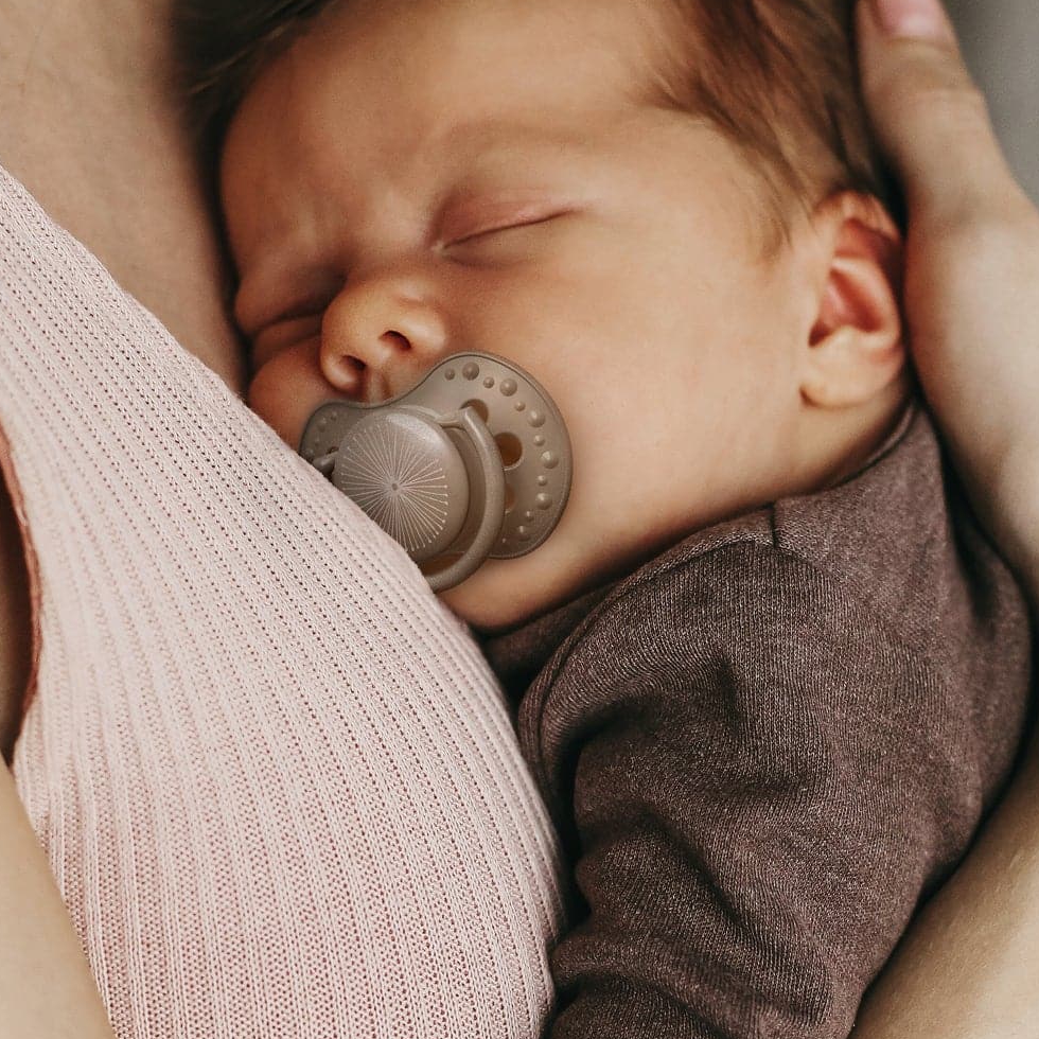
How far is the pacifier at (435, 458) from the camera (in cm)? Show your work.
Edges: (350, 401), (507, 560)
Physical size: about 3.4 cm
Apparent size = sqrt((507 - 350)^2 + (560 - 401)^2) = 223 px
Focal length: about 3010 px
Depth = focal length * physical size / apparent size = 3010 * 3.4 / 223 = 45.9 cm
